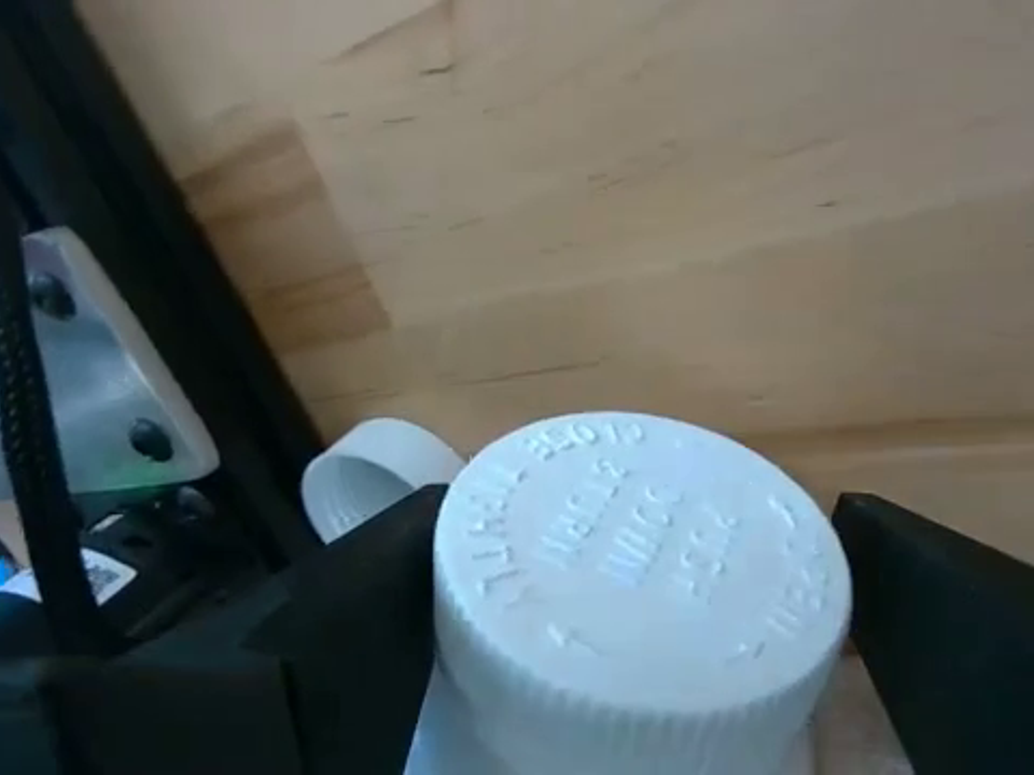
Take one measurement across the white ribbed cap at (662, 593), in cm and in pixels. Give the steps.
Actual span ≈ 4.9 cm
Edge pixels: (436, 593), (849, 593)
Span in pixels = 849 - 436 = 413 px
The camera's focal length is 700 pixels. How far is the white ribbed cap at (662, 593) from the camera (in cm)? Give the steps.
Depth = focal length · actual span / span in pixels = 700 · 4.9 / 413 = 8.3 cm
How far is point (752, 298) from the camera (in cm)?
10.2
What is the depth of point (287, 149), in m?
0.120
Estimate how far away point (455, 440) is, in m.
0.141
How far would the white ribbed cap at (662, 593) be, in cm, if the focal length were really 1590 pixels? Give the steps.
Depth = focal length · actual span / span in pixels = 1590 · 4.9 / 413 = 18.9 cm
